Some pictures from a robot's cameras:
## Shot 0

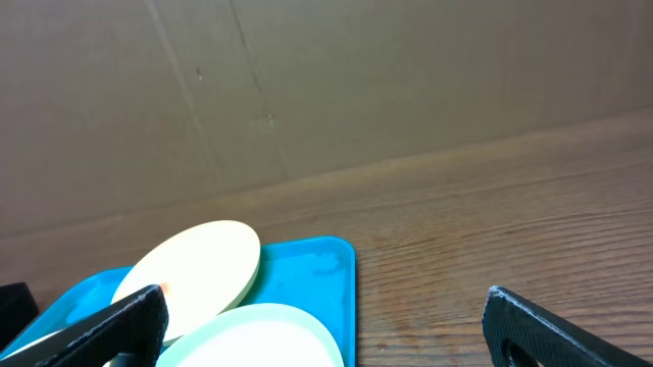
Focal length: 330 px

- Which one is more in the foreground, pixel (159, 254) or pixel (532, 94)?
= pixel (159, 254)
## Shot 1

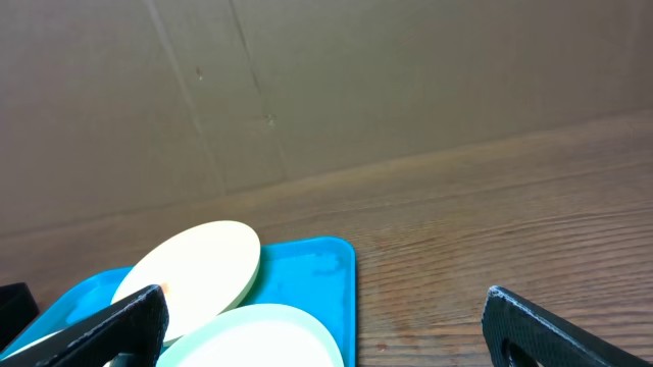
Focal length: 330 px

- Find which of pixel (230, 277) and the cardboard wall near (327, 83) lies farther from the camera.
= cardboard wall near (327, 83)
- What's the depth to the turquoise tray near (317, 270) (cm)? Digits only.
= 38.7
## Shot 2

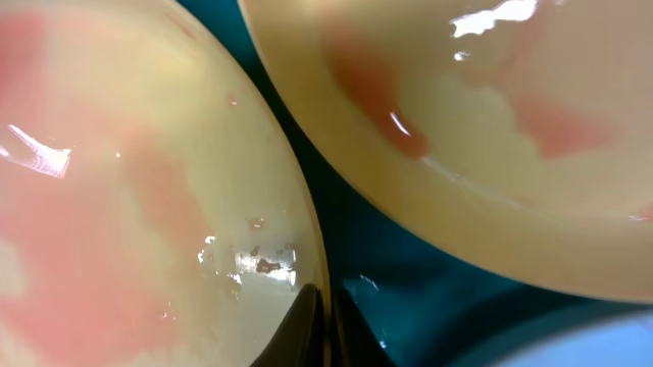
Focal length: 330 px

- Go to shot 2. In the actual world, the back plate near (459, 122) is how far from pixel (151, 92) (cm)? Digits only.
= 9.3
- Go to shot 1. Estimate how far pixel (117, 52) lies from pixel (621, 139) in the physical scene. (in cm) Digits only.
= 82.7
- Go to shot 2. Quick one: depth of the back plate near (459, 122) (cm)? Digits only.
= 9.0
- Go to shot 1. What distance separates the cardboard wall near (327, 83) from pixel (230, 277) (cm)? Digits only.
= 35.9
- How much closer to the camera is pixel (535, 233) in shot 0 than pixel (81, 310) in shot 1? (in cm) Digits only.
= 8.4
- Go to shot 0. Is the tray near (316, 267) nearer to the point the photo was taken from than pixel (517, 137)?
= yes
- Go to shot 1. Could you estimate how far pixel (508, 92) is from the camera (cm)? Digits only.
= 55.6
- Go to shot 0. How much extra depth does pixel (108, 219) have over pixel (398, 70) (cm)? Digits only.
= 16.5
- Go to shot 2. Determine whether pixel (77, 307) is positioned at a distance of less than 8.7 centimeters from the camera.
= no
